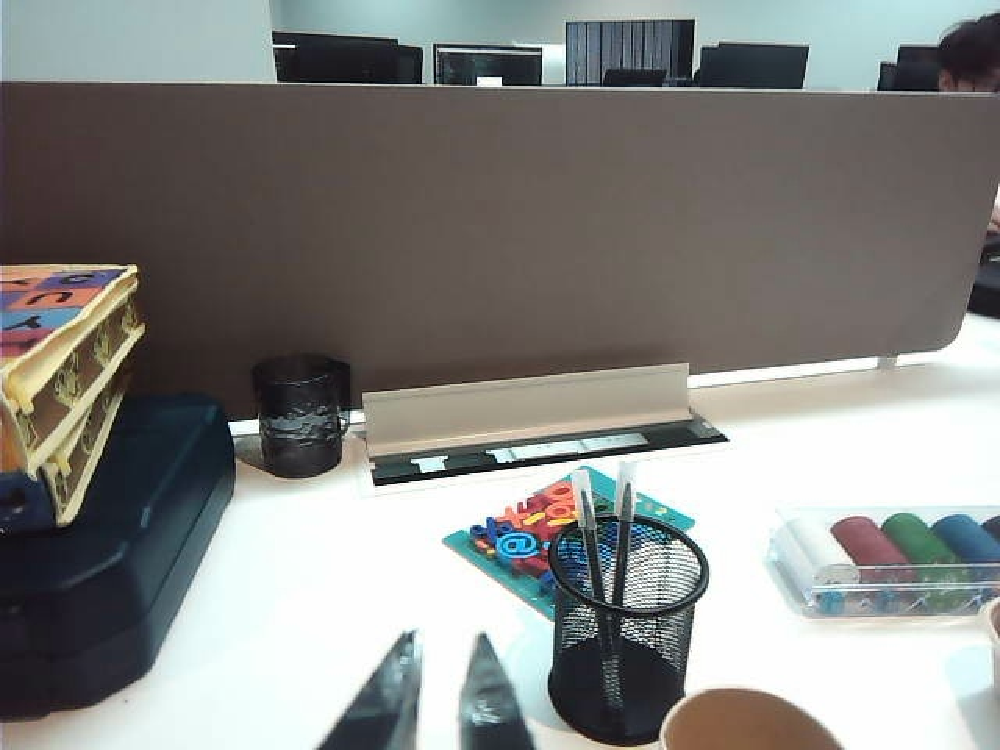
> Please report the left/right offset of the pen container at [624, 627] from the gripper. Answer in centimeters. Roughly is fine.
Roughly 7 cm to the right.
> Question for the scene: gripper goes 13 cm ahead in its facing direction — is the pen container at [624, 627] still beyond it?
Yes.
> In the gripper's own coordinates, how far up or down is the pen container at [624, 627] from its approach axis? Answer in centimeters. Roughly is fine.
It's 21 cm down in the gripper's frame.
